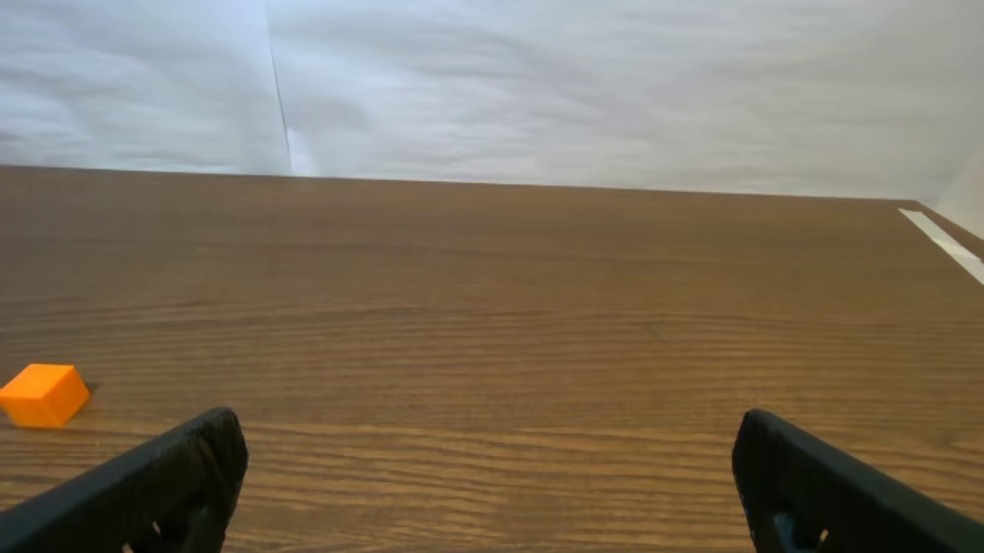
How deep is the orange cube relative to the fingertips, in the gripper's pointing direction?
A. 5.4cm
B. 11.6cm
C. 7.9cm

B

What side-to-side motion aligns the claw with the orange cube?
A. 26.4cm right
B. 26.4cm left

B

